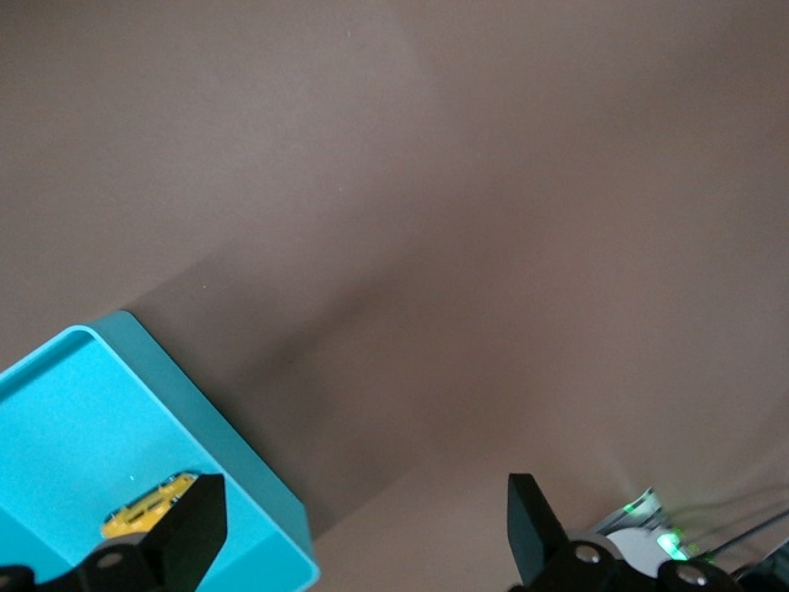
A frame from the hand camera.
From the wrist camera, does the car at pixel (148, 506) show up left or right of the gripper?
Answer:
left
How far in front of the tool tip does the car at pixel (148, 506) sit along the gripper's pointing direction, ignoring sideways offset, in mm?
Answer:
302 mm
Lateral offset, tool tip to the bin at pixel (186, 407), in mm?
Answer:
181 mm to the left
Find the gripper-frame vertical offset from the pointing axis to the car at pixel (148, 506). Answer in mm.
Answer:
173 mm down
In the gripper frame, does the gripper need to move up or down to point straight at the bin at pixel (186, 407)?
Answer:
down
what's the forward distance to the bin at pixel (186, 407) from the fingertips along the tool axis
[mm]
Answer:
260 mm
